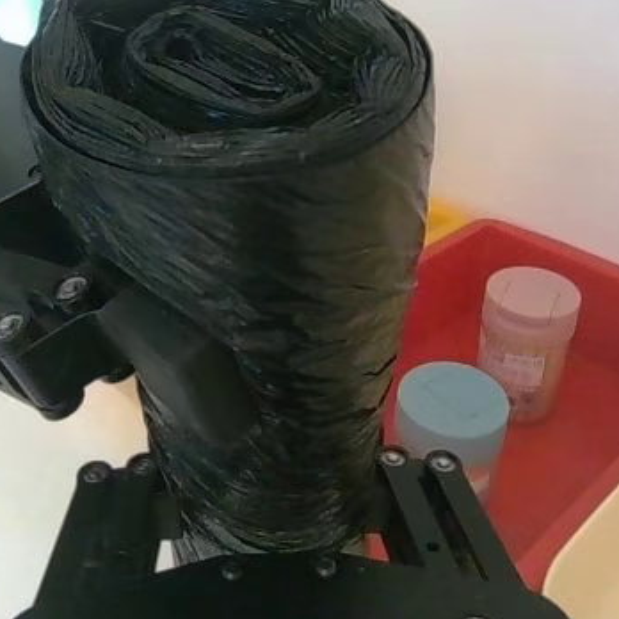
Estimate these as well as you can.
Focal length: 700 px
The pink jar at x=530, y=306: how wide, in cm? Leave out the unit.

4.5

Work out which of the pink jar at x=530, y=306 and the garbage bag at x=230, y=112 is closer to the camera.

garbage bag

